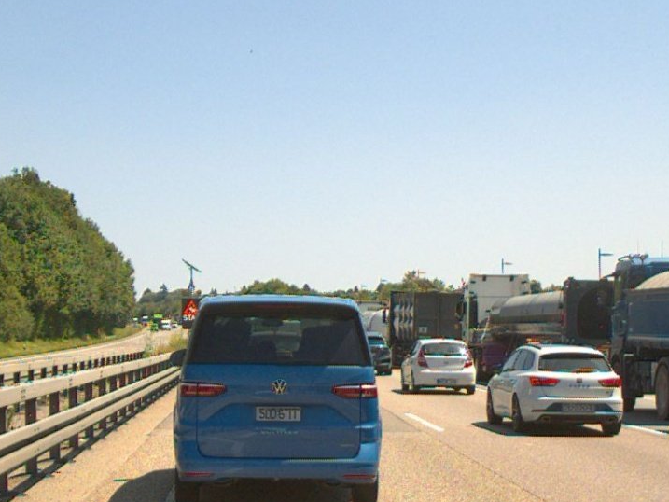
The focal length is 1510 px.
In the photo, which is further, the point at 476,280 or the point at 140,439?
the point at 476,280

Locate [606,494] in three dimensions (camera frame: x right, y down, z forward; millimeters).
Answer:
(2725, 2317, 15073)

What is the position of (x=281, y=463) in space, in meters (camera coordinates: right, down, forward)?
(-0.45, 1.72, 12.78)

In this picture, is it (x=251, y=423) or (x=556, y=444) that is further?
(x=556, y=444)

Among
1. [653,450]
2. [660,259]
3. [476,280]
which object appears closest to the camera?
[653,450]

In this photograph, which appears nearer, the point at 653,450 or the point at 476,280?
the point at 653,450

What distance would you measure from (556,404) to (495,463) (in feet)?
18.3

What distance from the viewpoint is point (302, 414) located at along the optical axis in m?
12.9

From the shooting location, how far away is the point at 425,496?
14706 mm

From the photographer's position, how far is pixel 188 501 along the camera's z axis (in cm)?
1326

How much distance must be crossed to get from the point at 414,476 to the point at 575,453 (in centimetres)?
395

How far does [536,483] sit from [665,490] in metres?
1.36

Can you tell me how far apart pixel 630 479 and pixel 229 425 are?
5712 millimetres

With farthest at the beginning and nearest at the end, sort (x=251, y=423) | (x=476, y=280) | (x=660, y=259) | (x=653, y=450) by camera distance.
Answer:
(x=476, y=280) > (x=660, y=259) > (x=653, y=450) > (x=251, y=423)

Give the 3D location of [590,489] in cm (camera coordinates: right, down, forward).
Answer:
(264, 235, 1554)

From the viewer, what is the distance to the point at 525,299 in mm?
49534

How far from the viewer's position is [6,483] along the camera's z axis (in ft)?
47.0

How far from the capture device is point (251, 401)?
12.9 metres

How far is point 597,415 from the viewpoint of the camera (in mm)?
24086

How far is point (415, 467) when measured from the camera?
18176 millimetres

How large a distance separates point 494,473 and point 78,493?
17.0 ft

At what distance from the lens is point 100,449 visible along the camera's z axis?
67.1 ft

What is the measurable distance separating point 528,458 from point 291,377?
7264 millimetres
